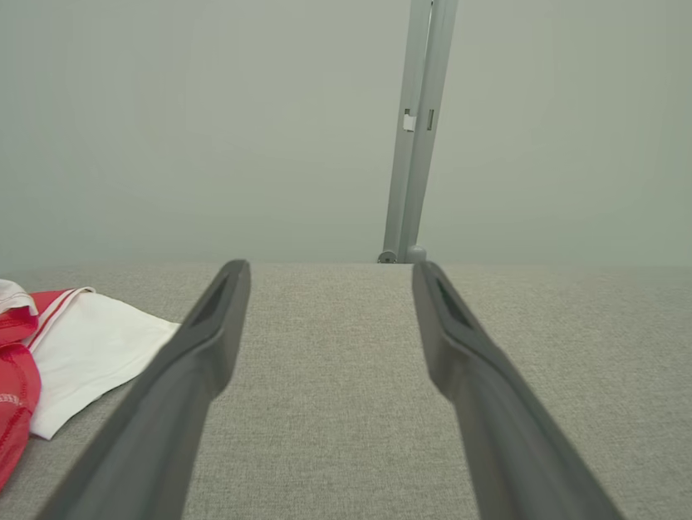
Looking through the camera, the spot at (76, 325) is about 32 cm away.
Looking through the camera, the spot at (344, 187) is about 73 cm away.
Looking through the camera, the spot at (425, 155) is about 73 cm away.
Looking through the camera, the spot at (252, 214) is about 73 cm away.
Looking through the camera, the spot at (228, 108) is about 64 cm away.
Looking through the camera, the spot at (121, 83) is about 60 cm away.
